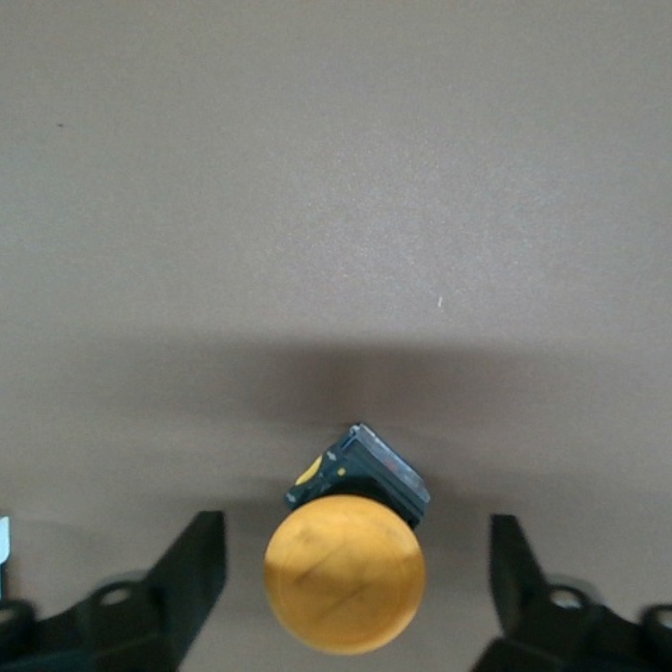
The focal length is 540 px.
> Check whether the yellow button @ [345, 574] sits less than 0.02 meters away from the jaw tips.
No
